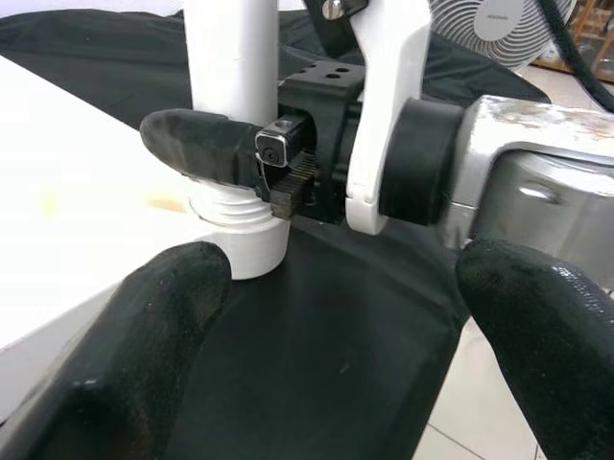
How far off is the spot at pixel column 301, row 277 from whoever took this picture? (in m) approximately 0.262 m
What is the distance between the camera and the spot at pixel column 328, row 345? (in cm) approximately 22.4 cm
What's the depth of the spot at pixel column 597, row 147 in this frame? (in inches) approximately 4.2 in
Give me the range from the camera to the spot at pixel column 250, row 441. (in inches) approximately 7.2 in
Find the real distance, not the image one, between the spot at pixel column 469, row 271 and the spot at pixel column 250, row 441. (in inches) approximately 5.6 in
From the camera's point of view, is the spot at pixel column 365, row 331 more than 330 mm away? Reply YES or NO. NO
